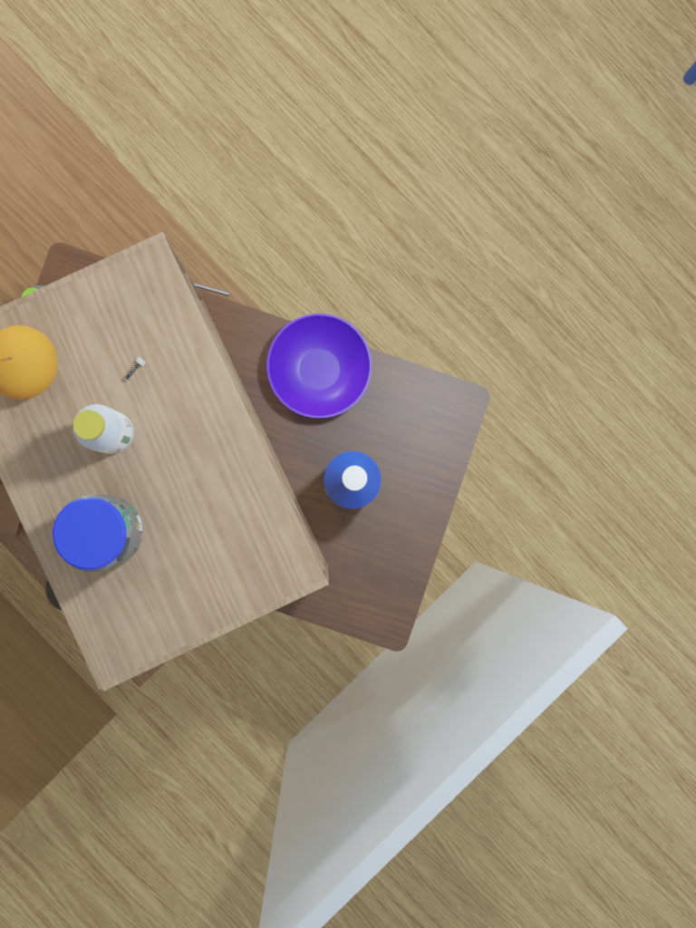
The jar at <97, 532> and point <30, 563>: which is further from the camera?
=> point <30, 563>
If you measured straight from the bottle at <352, 479> to the bowl at <319, 365> with a ruler, what would you get, in metres? Number only.
=> 0.35
Which one is closer to the lens, the bottle at <352, 479> or the bowl at <319, 365>, in this image?
=> bottle
Say the depth of point <530, 598>. Report lengths in metres. Number only.
=> 1.73
